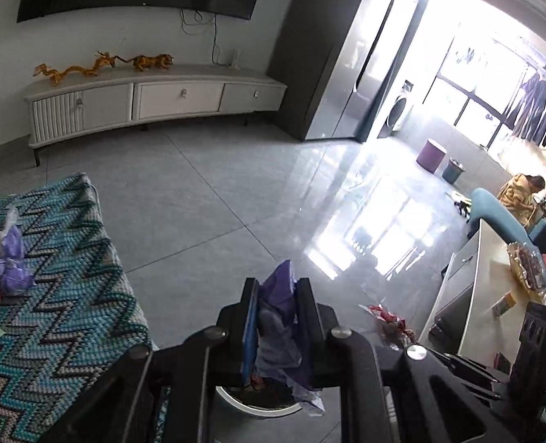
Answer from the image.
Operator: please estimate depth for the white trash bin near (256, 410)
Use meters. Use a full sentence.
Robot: In this image, the depth of the white trash bin near (256, 410) is roughly 0.346 m.
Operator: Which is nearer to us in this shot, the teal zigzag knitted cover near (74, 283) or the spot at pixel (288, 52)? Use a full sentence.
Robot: Between the teal zigzag knitted cover near (74, 283) and the spot at pixel (288, 52), the one closer to the camera is the teal zigzag knitted cover near (74, 283).
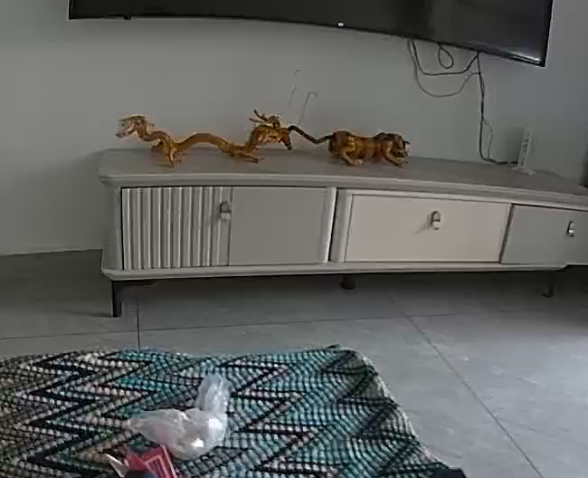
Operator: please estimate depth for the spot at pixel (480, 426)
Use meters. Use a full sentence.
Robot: In this image, the depth of the spot at pixel (480, 426) is roughly 1.165 m.
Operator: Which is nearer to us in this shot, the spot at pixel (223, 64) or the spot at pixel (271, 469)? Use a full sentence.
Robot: Between the spot at pixel (223, 64) and the spot at pixel (271, 469), the one closer to the camera is the spot at pixel (271, 469).
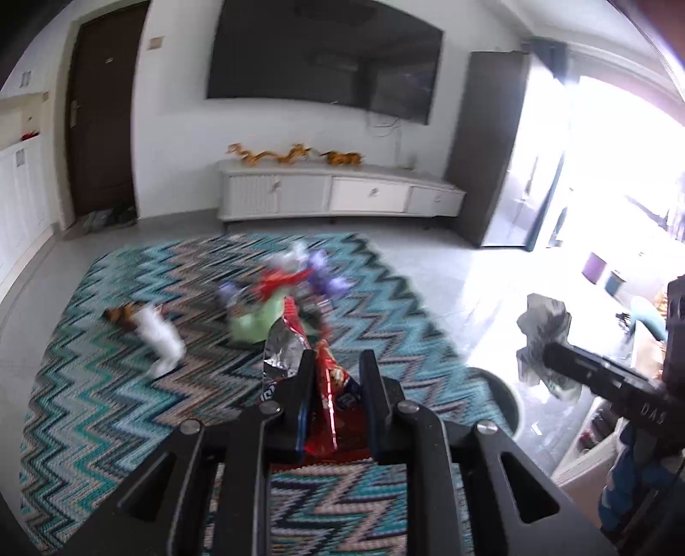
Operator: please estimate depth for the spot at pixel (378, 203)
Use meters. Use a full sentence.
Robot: In this image, the depth of the spot at pixel (378, 203) is roughly 1.673 m.
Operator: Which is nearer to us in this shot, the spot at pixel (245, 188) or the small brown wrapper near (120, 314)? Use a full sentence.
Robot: Between the spot at pixel (245, 188) and the small brown wrapper near (120, 314), the one closer to the camera is the small brown wrapper near (120, 314).
